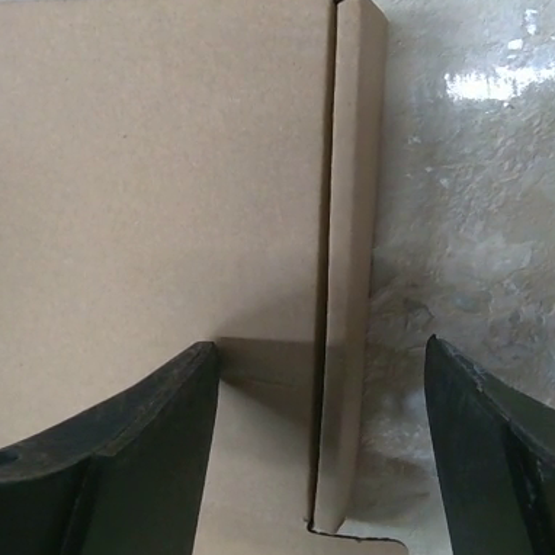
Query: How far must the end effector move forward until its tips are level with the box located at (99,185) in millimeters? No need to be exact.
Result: Only counting the approach direction, the box located at (99,185) is forward of the fingertip plane by 33 millimeters.
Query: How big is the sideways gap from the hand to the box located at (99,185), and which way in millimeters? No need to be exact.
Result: The side offset from the fingertips to the box located at (99,185) works out to 58 millimeters to the left.
